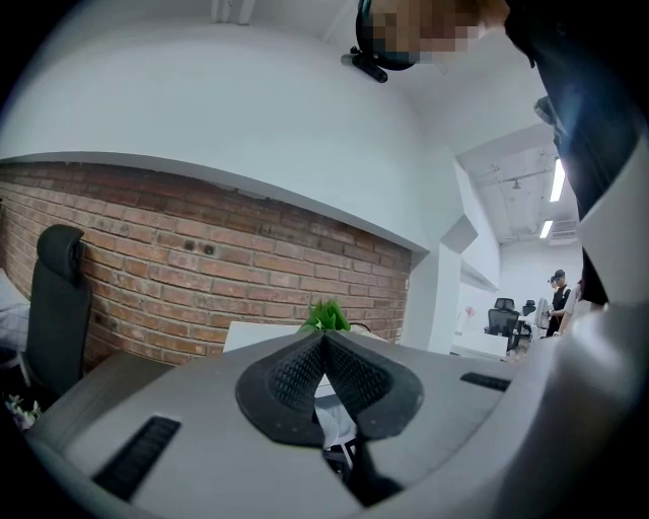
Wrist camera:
[request] Work out which of the point at [236, 245] and the point at [409, 183] is closer to the camera.
[reply] the point at [236, 245]
[request] Say how far the point at [251, 316] is from the point at [260, 303].
[reply] 5.4cm
[request] How far away does the point at [392, 172] sit from the point where this was shot?
[reply] 68.7cm
[request] please estimate depth for the point at [241, 184]
[reply] 41.9cm
[request] How far apart, point to point, are the point at [392, 172] and the point at [241, 184]?
[reply] 69.7cm
